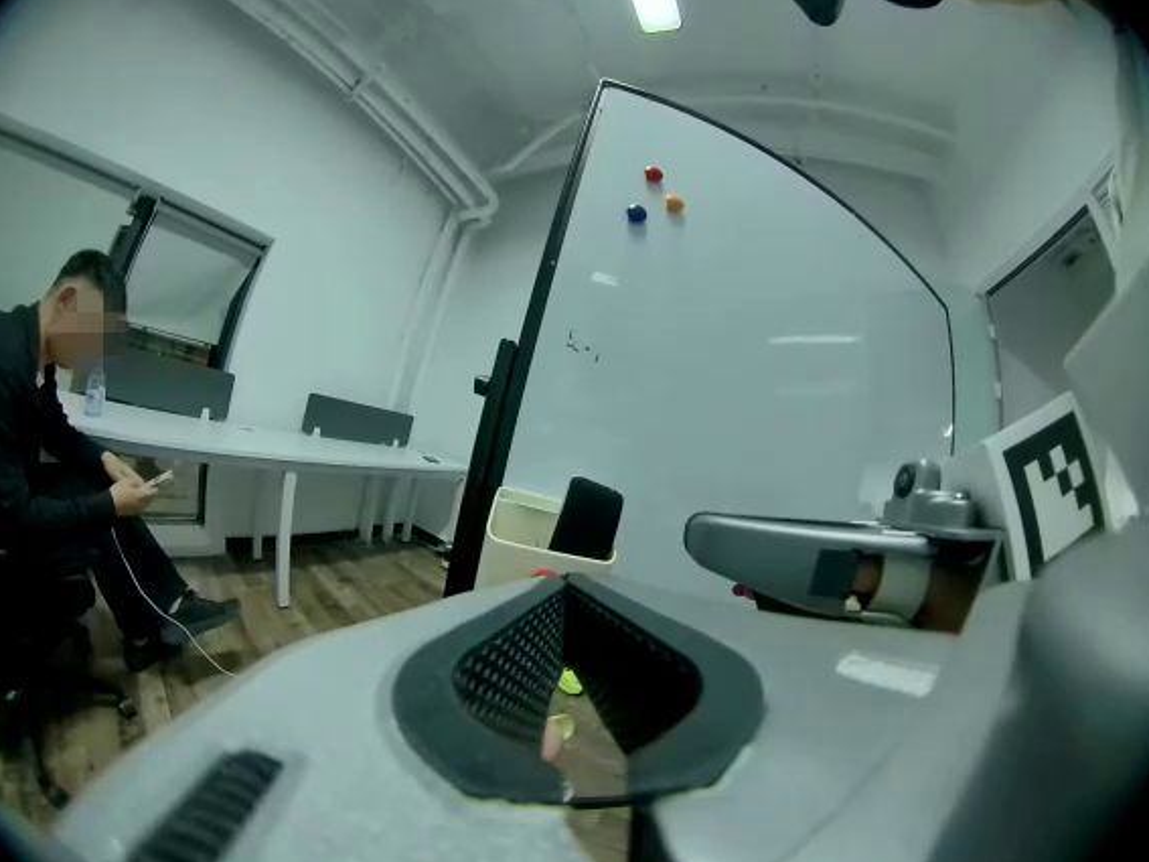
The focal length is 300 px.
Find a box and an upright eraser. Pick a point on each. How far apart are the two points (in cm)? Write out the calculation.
Box: at (519, 522), depth ≈ 29.4 cm
Upright eraser: at (588, 518), depth ≈ 26.8 cm
Difference across the image ≈ 6.6 cm
Depth difference = 29.4 - 26.8 = 2.6 cm
Straight-line distance = sqrt(difference across the image^2 + depth difference^2) = sqrt(6.6^2 + 2.6^2) = 7.1 cm
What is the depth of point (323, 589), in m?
1.312
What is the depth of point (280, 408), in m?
1.454
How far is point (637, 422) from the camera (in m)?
0.360
